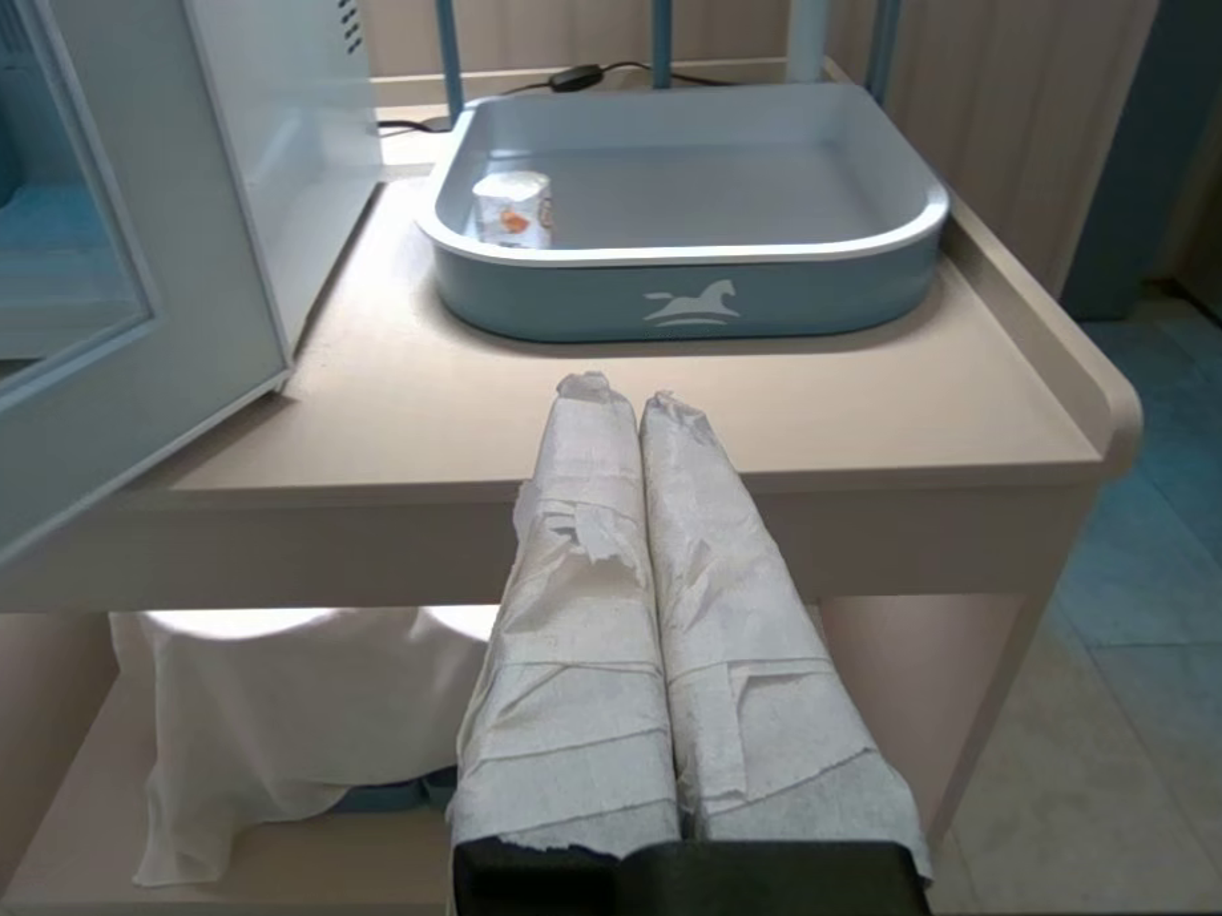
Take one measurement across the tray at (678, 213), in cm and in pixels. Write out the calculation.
True size ≈ 33.4 cm
Endpoints: (419, 221), (948, 205)
Size in the image = √((948 - 419)² + (221 - 205)²) = 529 px
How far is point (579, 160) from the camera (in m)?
0.79
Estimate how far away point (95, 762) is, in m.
0.90
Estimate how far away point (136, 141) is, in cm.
39.1
